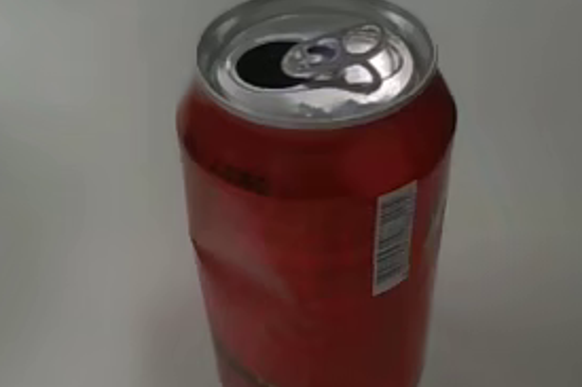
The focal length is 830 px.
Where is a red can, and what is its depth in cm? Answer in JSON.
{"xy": [318, 168], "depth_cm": 17.3}
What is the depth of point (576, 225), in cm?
31.7
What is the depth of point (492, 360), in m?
0.275
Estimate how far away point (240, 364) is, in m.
0.236
